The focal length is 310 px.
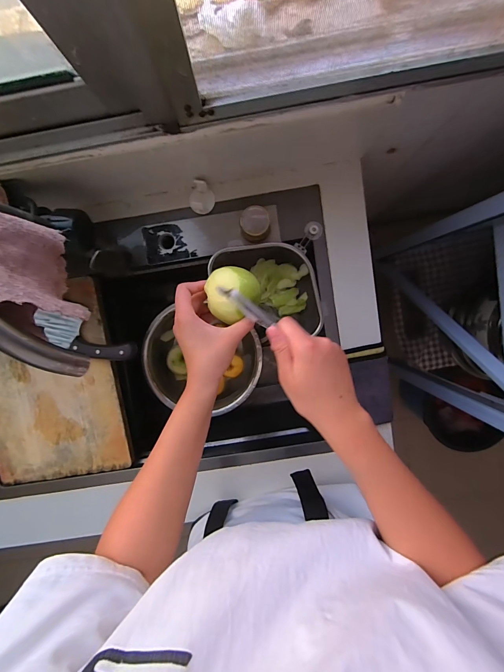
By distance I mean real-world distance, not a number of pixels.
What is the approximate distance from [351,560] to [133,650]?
0.660ft

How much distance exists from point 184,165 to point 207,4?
177 millimetres

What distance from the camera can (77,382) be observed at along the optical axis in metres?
0.548

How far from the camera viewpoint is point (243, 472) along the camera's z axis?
55.7cm

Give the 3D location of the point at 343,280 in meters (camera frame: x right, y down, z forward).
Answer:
(0.155, -0.094, 0.520)

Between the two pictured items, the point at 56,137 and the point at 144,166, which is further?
the point at 144,166

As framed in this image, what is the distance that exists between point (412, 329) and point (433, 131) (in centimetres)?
60.7

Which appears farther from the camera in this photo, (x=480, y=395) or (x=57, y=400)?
(x=480, y=395)

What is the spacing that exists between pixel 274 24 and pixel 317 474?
0.618 meters

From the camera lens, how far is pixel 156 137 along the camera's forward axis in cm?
35.9

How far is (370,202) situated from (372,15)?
0.480 metres

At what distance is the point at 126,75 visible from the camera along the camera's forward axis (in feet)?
0.913

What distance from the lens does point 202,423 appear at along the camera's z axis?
0.356m

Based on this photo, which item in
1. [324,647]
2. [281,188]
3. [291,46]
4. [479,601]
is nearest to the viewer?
[324,647]

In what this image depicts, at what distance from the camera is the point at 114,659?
18.9 cm

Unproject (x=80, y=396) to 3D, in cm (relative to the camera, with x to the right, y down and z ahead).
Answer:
(-30.8, 10.9, 55.2)

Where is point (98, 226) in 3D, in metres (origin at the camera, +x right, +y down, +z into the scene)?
(-0.257, -0.184, 0.514)

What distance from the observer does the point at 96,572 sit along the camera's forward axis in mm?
287

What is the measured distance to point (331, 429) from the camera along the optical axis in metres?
0.317

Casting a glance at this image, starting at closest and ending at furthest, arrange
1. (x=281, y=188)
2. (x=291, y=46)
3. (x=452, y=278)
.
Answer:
(x=291, y=46) < (x=281, y=188) < (x=452, y=278)

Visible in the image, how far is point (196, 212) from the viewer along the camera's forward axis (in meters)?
0.508

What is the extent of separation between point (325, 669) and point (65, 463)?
0.547 metres

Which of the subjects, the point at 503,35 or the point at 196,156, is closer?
the point at 503,35
